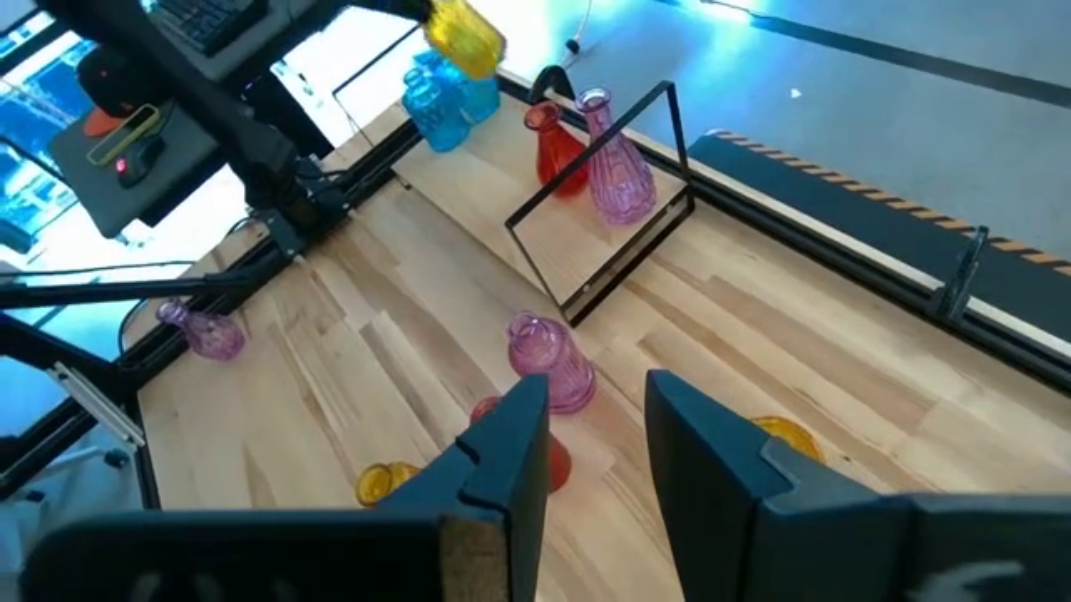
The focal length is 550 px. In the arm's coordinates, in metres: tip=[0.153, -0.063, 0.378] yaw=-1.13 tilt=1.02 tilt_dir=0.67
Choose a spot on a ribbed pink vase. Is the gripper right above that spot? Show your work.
Ribbed pink vase: at (544, 353)
Going straight down, the gripper lands: below the picture
Offset right in the picture ≈ -0.122 m
Offset up in the picture ≈ 0.193 m
Picture right, in the arm's axes = (cos(yaw), sin(yaw)) = (cos(-1.13), sin(-1.13)) = (0.427, -0.904)
Picture up, in the arm's axes = (-sin(yaw), cos(yaw)) = (0.904, 0.427)
Move = offset right * picture right + offset up * picture up = -0.122 * (0.427, -0.904) + 0.193 * (0.904, 0.427) = (0.122, 0.193) m
Target = tip + move = (0.153, -0.063) + (0.122, 0.193) = (0.275, 0.130) m
Distance to move = sqrt(0.122^2 + 0.193^2) = 0.228 m
Lined up (within 0.02 m)? 0.228 >= 0.02, so no
